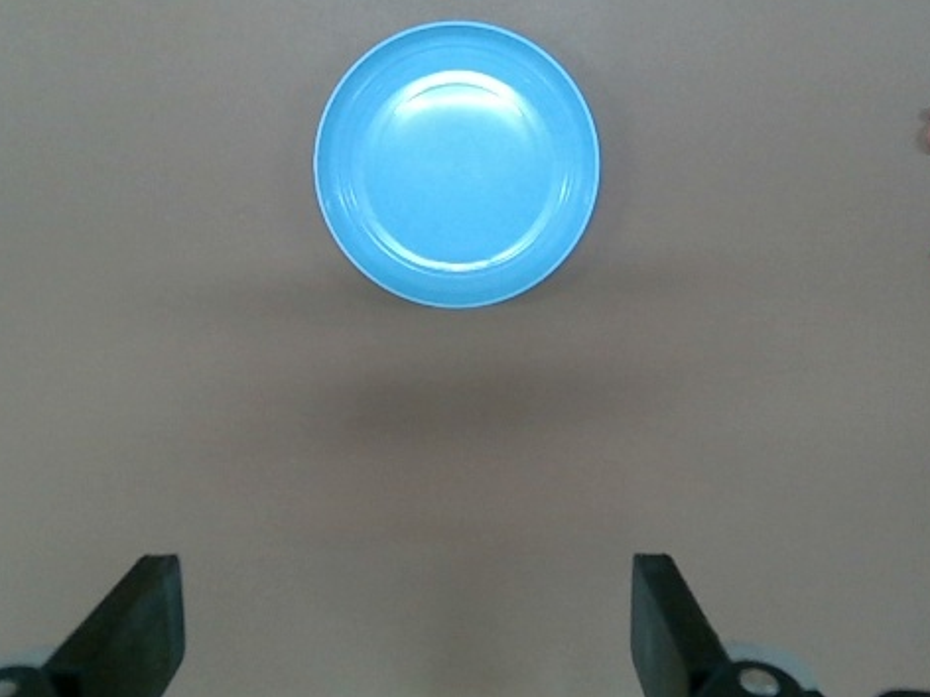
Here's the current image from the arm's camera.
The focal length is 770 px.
<question>Looking at the blue plate at column 458, row 150, how wide is it?
1: 3.8 inches 2: 7.7 inches 3: 15.5 inches</question>
<answer>2</answer>
<question>What's the depth to the blue plate at column 458, row 150?
1: 14.5 inches 2: 31.0 inches 3: 21.2 inches 4: 9.9 inches</question>
<answer>3</answer>
